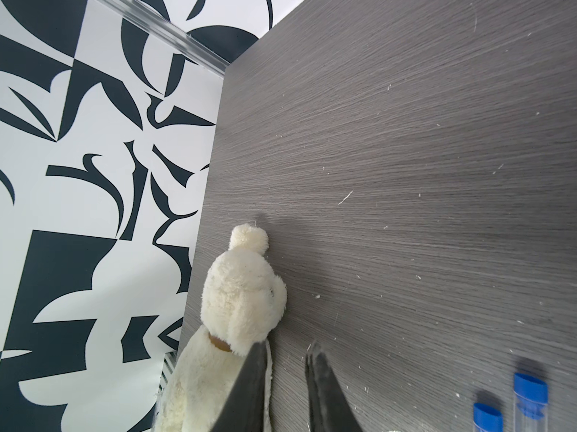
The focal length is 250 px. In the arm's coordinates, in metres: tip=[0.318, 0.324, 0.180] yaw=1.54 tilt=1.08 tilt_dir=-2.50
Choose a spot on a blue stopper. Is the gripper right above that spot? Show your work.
Blue stopper: pixel (486, 416)
Going straight down, the gripper lands at: (450, 326)
Gap right in the image ~ 0.016 m
Gap up in the image ~ -0.051 m
Image right, in the arm's axes = (cos(yaw), sin(yaw)) = (cos(1.54), sin(1.54)) = (0.031, 1.000)
Image up, in the arm's axes = (-sin(yaw), cos(yaw)) = (-1.000, 0.031)
Move = gap right * image right + gap up * image up = 0.016 * (0.031, 1.000) + (-0.051) * (-1.000, 0.031) = (0.051, 0.014) m
Target = tip + move = (0.318, 0.324) + (0.051, 0.014) = (0.369, 0.338) m
Length of the move = sqrt(0.051**2 + 0.014**2) = 0.053 m
Lined up (within 0.02 m)? 0.053 >= 0.02, so no
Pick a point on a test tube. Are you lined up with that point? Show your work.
Test tube: pixel (530, 387)
Going straight down, the gripper lands at: (450, 326)
Gap right in the image ~ 0.042 m
Gap up in the image ~ -0.029 m
Image right, in the arm's axes = (cos(yaw), sin(yaw)) = (cos(1.54), sin(1.54)) = (0.031, 1.000)
Image up, in the arm's axes = (-sin(yaw), cos(yaw)) = (-1.000, 0.031)
Move = gap right * image right + gap up * image up = 0.042 * (0.031, 1.000) + (-0.029) * (-1.000, 0.031) = (0.030, 0.041) m
Target = tip + move = (0.318, 0.324) + (0.030, 0.041) = (0.348, 0.365) m
Length of the move = sqrt(0.030**2 + 0.041**2) = 0.051 m
Lined up (within 0.02 m)? 0.051 >= 0.02, so no
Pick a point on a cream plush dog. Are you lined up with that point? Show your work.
Cream plush dog: pixel (244, 294)
Going straight down, the gripper lands at: (450, 326)
Gap right in the image ~ -0.169 m
Gap up in the image ~ 0.022 m
Image right, in the arm's axes = (cos(yaw), sin(yaw)) = (cos(1.54), sin(1.54)) = (0.031, 1.000)
Image up, in the arm's axes = (-sin(yaw), cos(yaw)) = (-1.000, 0.031)
Move = gap right * image right + gap up * image up = -0.169 * (0.031, 1.000) + 0.022 * (-1.000, 0.031) = (-0.027, -0.168) m
Target = tip + move = (0.318, 0.324) + (-0.027, -0.168) = (0.291, 0.156) m
Length of the move = sqrt((-0.027)**2 + (-0.168)**2) = 0.170 m
Lined up (within 0.02 m)? 0.170 >= 0.02, so no
